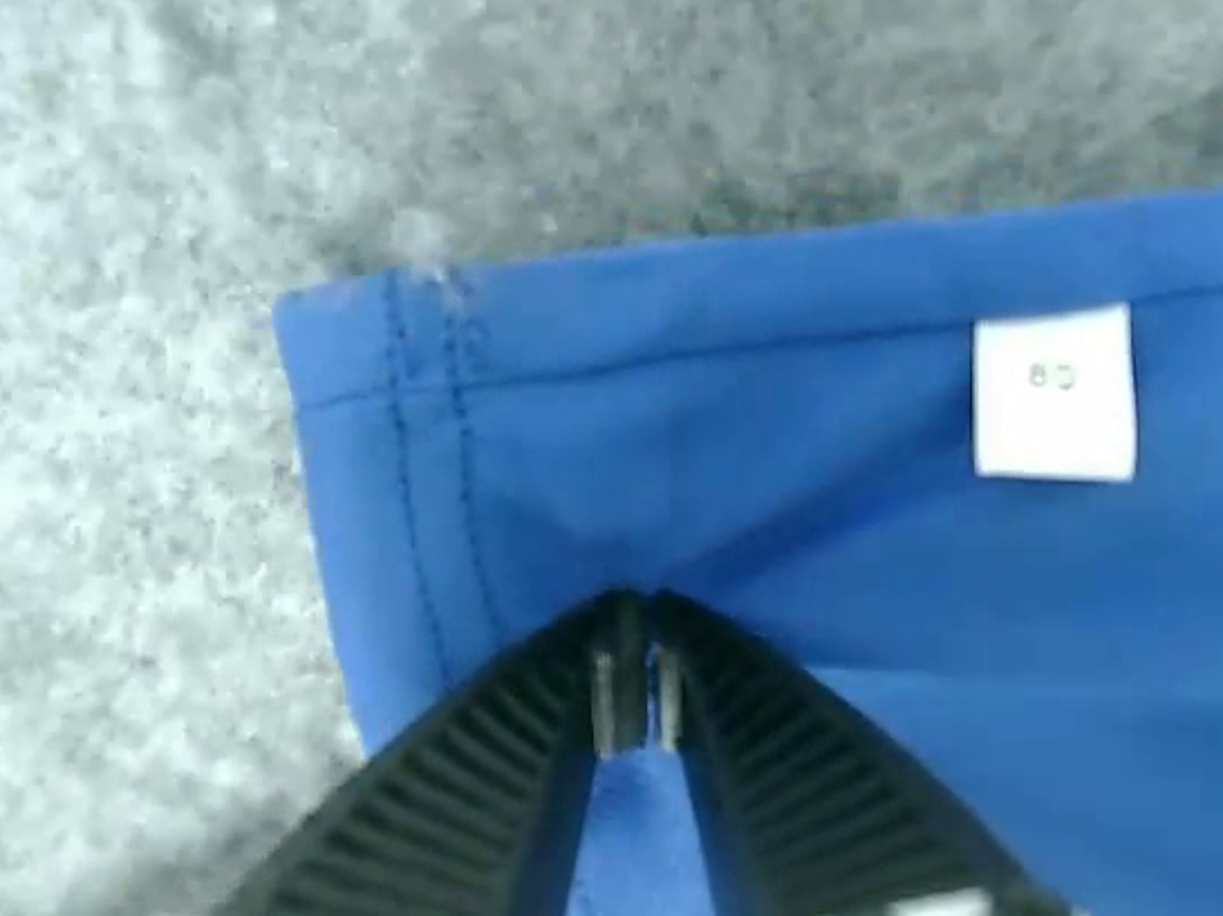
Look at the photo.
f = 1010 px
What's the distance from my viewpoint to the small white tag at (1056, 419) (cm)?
10.5cm
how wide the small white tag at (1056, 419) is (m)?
0.016m
